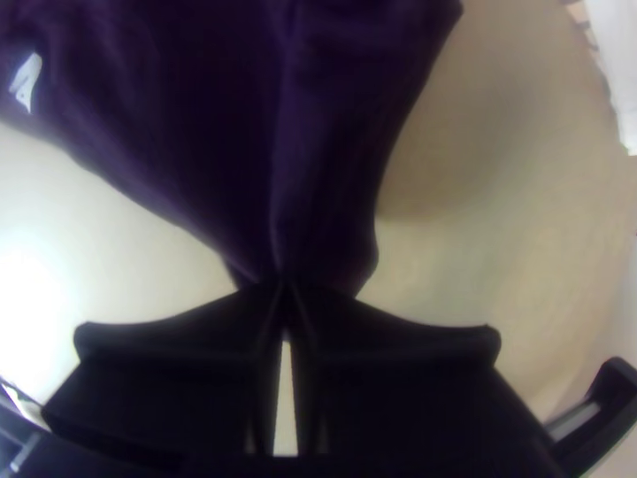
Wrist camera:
Of the spot at pixel 204,20 and the spot at pixel 456,250, is the latter farther from the camera?
Answer:
Yes.
Report the depth value at the spot at pixel 416,239. Give it in inches. Just the number.
Answer:
6.7
Compute the depth of the spot at pixel 427,169 in camera coordinates. Give it in inches. Just the number.
Answer:
6.2
Distance from camera: which is greater, the spot at pixel 482,213 or the spot at pixel 348,65?
Answer:
spot at pixel 482,213
